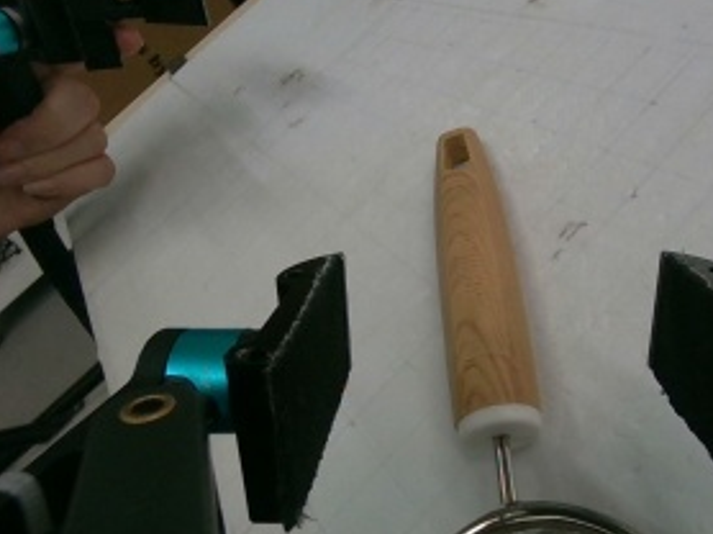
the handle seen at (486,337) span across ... 22 millimetres.
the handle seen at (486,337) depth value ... 142 millimetres.
